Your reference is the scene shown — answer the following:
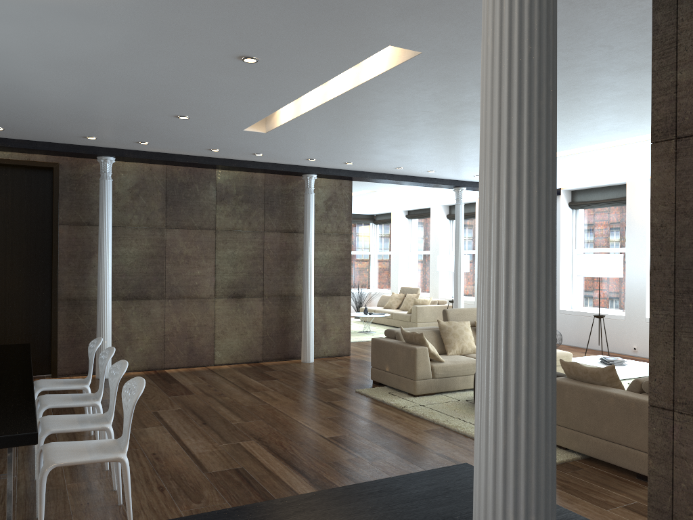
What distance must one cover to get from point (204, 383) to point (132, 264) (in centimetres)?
202

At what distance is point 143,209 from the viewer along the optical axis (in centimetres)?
836

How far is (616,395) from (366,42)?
315cm

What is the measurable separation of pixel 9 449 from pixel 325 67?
10.4 ft

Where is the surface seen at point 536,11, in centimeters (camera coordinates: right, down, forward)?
(39, -51, 124)

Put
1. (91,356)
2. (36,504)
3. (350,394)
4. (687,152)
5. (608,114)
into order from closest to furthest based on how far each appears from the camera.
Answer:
(687,152) < (36,504) < (91,356) < (608,114) < (350,394)

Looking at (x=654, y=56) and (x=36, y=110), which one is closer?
(x=654, y=56)

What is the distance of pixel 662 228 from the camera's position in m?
2.27

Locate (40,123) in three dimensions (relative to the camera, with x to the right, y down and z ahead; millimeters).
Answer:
(-3255, -1453, 6393)

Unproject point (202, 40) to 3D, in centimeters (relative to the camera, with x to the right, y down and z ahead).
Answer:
(-94, -143, 392)

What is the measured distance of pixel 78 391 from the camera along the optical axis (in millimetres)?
7049

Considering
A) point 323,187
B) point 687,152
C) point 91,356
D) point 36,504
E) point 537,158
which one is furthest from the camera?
point 323,187

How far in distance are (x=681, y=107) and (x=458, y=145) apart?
5.20 meters

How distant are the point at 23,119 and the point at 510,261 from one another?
20.9 feet

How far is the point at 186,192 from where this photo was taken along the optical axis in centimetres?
864

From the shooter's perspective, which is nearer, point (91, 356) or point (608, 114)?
point (91, 356)

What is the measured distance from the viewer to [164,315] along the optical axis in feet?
27.9

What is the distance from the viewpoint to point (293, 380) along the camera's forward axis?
786cm

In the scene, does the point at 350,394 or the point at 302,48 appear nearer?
the point at 302,48

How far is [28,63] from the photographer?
4.42 meters

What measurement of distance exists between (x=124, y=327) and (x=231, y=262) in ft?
5.78

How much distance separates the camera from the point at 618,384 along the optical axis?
15.6 feet

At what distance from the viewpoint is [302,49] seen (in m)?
4.06
